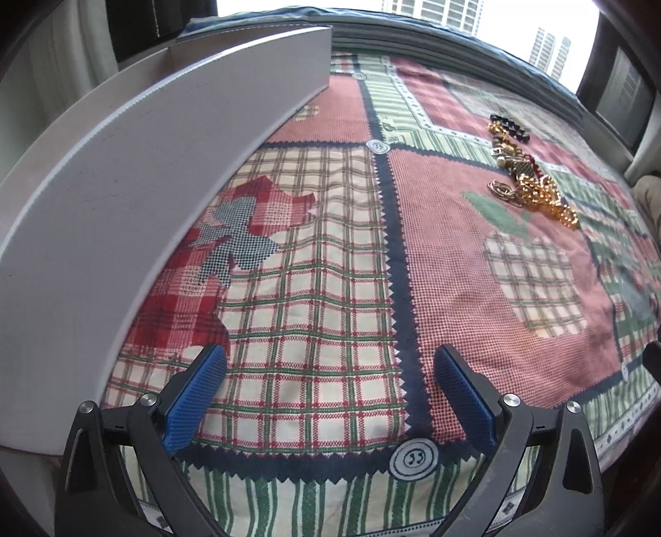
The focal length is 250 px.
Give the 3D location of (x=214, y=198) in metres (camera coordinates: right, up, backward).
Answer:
(-0.086, 0.057, -0.173)

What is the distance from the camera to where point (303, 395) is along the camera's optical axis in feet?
0.343

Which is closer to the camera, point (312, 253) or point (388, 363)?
point (388, 363)

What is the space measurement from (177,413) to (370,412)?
0.079 metres

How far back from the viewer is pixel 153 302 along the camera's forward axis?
12.9cm

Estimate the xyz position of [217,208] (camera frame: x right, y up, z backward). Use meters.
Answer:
(-0.081, 0.048, -0.170)

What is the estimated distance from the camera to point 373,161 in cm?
20.1

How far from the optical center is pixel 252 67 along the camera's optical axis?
0.142m

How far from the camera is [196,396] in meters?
0.079

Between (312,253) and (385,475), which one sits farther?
(312,253)

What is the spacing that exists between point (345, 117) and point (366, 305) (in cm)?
21.8

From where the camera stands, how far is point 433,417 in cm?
9.8

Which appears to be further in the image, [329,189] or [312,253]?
[329,189]

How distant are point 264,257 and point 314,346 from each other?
6.1cm

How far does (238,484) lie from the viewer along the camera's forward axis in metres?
0.079

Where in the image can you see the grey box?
(136, 165)

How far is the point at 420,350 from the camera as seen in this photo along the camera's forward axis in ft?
0.399

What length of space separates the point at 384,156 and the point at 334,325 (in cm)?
16.0
